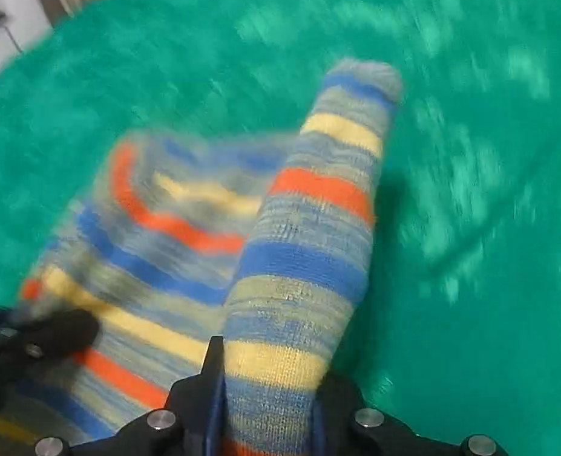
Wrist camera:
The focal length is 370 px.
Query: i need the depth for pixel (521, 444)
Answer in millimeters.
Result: Around 107 mm.
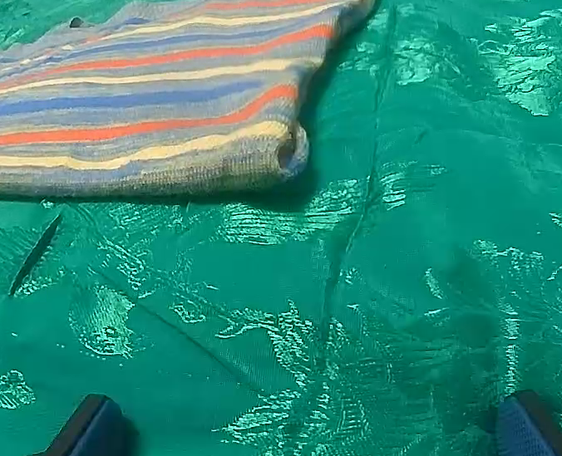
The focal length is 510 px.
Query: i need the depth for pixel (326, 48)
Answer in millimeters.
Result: Around 233 mm.
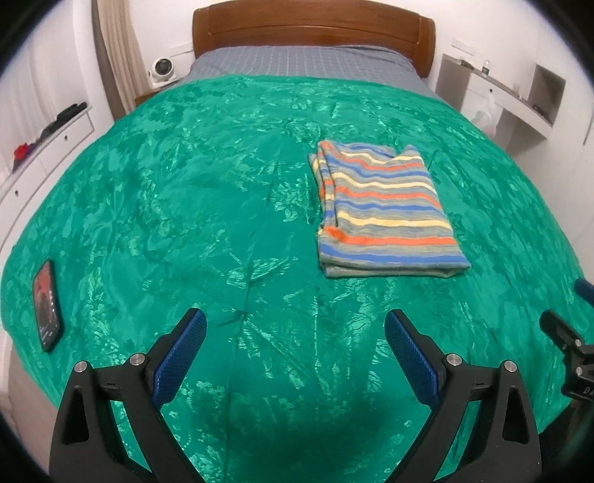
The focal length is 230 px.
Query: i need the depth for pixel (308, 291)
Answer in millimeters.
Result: Around 221 mm.
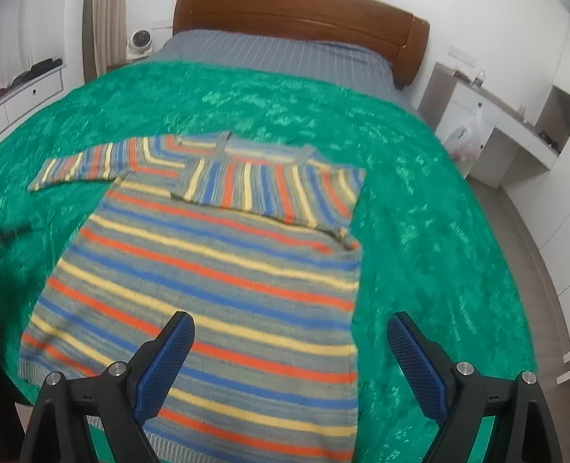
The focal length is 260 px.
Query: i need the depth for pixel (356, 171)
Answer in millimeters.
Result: Around 445 mm.
